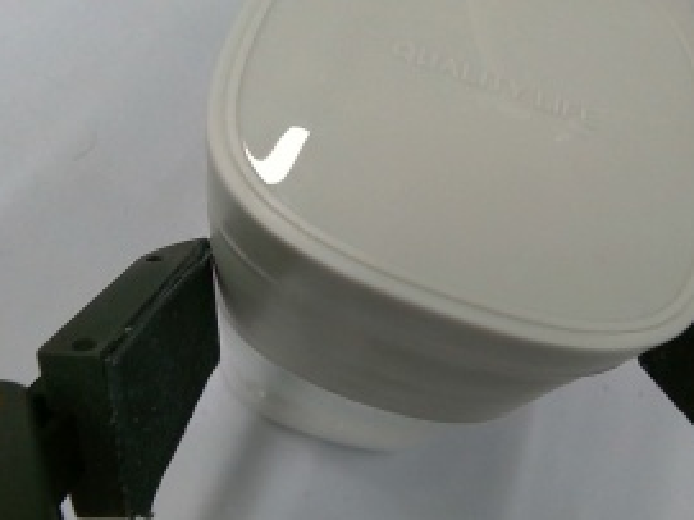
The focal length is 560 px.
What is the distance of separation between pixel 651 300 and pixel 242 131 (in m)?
0.062

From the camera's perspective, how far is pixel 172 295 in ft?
0.266

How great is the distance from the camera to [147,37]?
0.219 meters

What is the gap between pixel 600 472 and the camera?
177 mm

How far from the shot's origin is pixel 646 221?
8.1 cm

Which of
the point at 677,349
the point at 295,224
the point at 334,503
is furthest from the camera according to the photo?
the point at 334,503

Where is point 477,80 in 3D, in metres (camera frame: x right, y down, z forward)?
(0.017, -0.024, 0.073)

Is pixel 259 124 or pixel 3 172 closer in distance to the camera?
pixel 259 124

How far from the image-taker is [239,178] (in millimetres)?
62

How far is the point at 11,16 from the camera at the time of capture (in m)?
0.212

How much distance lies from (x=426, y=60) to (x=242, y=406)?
0.125 meters

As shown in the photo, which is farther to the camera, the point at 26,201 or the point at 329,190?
the point at 26,201

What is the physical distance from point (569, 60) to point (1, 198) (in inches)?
6.95

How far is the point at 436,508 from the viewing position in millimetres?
165

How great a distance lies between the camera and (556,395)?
0.610 feet

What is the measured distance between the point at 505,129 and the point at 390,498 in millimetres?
128

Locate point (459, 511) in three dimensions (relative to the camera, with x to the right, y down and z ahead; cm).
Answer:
(3.4, 7.6, 16.5)
